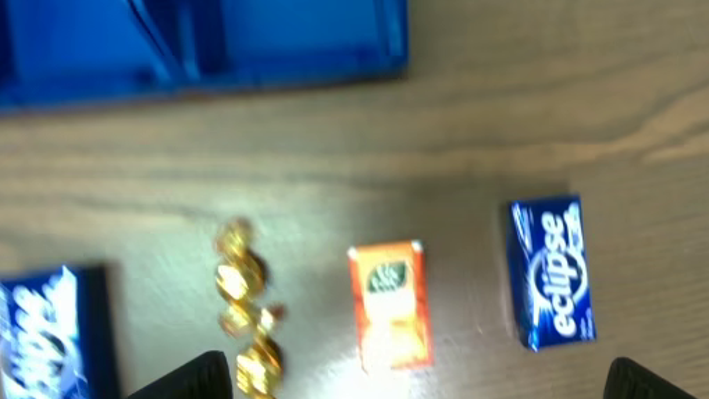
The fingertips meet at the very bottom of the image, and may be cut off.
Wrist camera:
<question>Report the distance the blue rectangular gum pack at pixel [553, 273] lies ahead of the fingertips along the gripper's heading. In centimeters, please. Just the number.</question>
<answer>13.0</answer>
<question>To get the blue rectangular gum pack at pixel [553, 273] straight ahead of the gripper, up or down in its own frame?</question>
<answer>down</answer>
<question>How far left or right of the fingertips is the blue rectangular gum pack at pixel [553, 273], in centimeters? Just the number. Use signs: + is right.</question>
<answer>6.7</answer>
